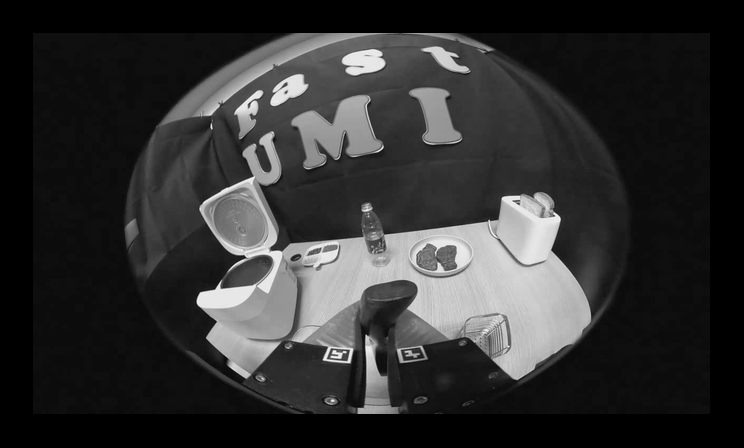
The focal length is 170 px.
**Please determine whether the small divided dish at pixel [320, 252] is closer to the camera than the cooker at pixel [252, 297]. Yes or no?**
No.

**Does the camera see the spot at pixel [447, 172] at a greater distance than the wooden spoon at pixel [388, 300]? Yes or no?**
Yes.

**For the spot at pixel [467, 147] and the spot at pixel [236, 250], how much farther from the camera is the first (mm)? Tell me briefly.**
Around 90mm deeper.

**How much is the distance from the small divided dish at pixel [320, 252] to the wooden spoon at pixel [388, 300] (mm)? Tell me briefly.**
Approximately 652mm.

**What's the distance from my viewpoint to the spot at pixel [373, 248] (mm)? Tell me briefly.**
Around 502mm.

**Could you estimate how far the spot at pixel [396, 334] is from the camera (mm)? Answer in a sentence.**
That's 86mm.

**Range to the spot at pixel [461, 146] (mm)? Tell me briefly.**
Around 518mm.

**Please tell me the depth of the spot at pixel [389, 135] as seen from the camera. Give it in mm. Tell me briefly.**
About 548mm from the camera.

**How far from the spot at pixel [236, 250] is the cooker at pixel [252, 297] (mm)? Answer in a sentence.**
The distance is about 315mm.

